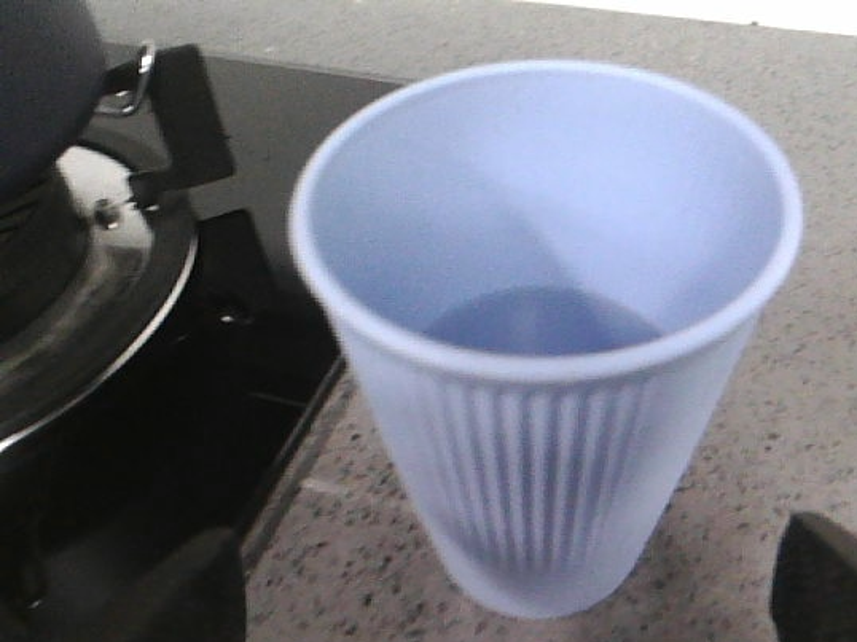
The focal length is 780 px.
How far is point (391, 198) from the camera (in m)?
0.15
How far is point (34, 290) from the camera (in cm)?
23.9
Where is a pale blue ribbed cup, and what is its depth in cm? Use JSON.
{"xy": [543, 247], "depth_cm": 16.8}
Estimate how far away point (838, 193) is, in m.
0.30
